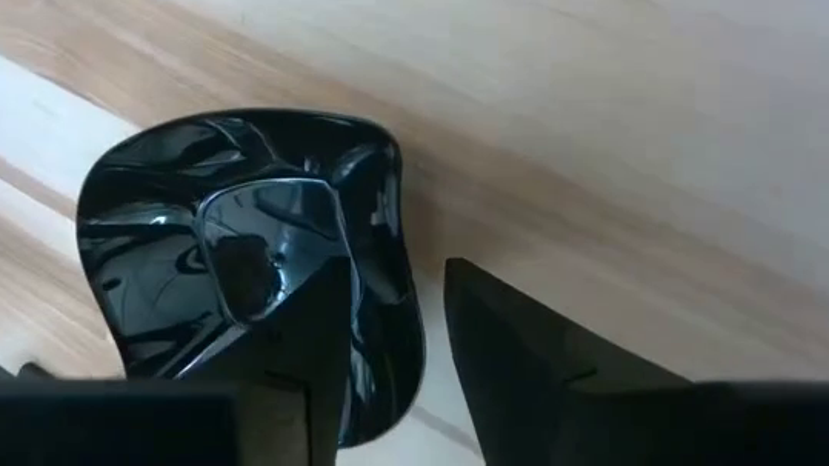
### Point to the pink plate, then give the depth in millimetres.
not visible

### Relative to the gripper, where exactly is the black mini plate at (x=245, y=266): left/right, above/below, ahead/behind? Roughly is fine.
left: 34 mm; up: 1 mm; forward: 4 mm

